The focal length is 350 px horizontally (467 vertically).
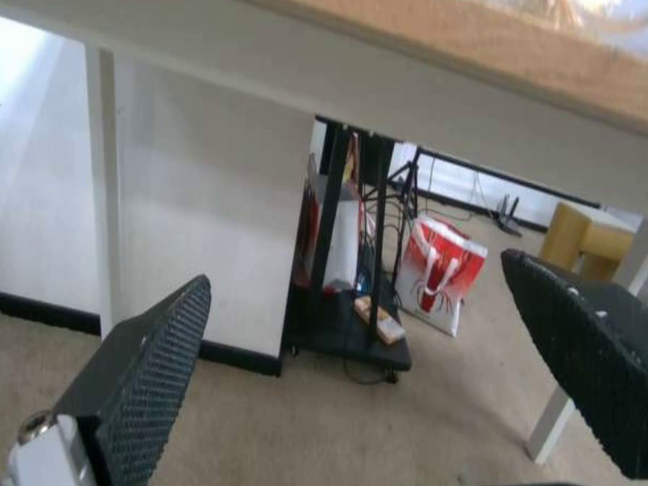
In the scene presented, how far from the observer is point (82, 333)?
0.948 metres

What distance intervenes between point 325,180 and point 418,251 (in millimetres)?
437

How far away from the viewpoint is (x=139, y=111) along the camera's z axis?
0.783m

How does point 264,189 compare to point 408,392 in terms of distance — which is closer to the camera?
point 264,189

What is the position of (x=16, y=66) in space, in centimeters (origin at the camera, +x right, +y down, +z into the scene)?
(-66.6, -28.7, 75.1)

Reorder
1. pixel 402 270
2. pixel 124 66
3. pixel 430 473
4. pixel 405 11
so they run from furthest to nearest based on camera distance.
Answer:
pixel 402 270 > pixel 430 473 > pixel 124 66 > pixel 405 11

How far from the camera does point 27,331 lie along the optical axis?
35.72 inches

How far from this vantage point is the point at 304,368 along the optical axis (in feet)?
3.494

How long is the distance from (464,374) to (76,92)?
1.303 meters

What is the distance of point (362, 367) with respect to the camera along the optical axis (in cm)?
113.8

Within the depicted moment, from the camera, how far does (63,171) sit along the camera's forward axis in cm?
82.1

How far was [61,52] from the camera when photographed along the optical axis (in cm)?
74.5

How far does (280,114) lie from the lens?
793 mm

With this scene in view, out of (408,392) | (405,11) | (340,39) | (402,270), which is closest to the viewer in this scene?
(405,11)

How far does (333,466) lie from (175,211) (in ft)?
1.969

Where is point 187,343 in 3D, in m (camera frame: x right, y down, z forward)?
(-0.037, 0.021, 0.096)

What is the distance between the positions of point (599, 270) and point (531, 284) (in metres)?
2.476

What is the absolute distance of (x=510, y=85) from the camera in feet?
0.592

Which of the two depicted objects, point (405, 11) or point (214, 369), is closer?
point (405, 11)

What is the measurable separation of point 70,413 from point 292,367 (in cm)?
102.6

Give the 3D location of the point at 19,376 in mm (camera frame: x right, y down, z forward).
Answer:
(-712, 233, 809)

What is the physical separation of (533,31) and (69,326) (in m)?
1.139
